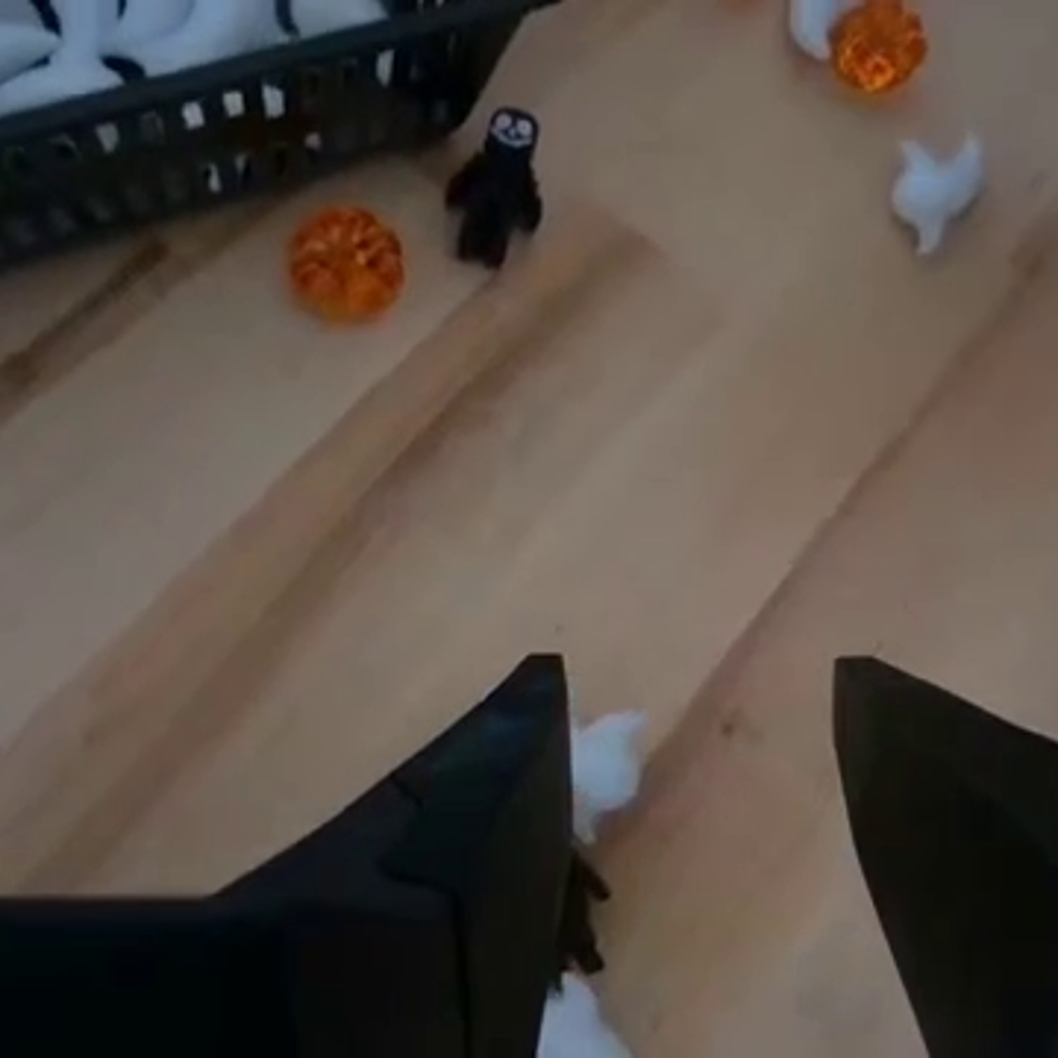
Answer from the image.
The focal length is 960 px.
the orange pumpkin located at x=345, y=260 width estimate:
24 millimeters
distance from camera to the orange pumpkin located at x=345, y=260:
195 millimeters
